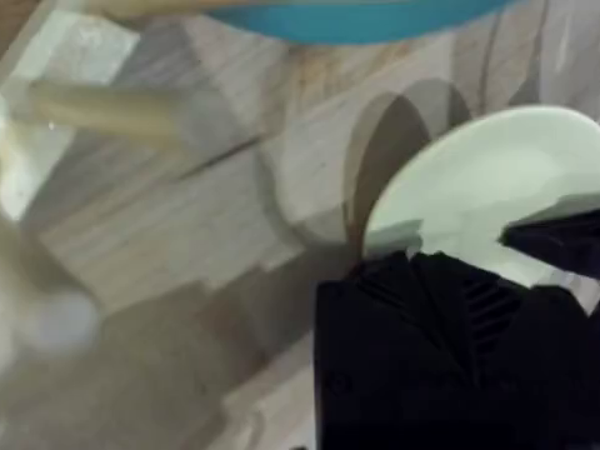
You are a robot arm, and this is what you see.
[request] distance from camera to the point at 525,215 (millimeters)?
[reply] 206 mm
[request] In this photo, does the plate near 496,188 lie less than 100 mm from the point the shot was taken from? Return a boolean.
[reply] false
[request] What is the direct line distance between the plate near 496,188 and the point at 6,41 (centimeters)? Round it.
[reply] 18 cm
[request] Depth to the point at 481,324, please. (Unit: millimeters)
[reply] 146 mm
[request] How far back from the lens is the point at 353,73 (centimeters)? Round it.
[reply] 17 cm
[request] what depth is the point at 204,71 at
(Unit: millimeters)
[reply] 127 mm
